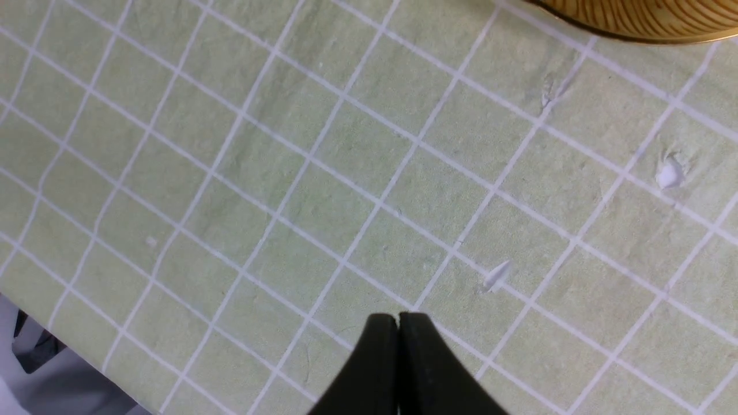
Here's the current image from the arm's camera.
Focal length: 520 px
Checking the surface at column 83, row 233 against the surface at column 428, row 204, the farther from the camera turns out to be the surface at column 83, row 233.
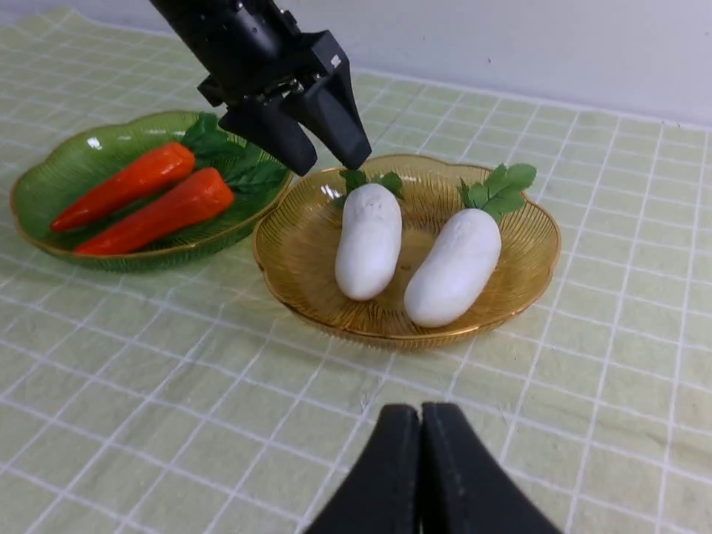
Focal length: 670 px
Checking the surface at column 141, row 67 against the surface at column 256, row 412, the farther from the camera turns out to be the surface at column 141, row 67.
